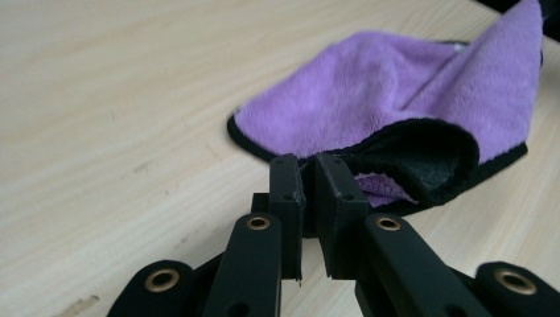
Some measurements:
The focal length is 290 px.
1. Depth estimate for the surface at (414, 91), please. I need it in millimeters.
276 mm
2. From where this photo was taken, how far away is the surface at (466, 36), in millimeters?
395 mm
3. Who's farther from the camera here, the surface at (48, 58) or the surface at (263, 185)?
The surface at (48, 58)
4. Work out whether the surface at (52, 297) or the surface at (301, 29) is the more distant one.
The surface at (301, 29)
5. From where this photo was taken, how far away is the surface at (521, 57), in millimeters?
230 mm
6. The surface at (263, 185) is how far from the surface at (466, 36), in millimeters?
385 mm
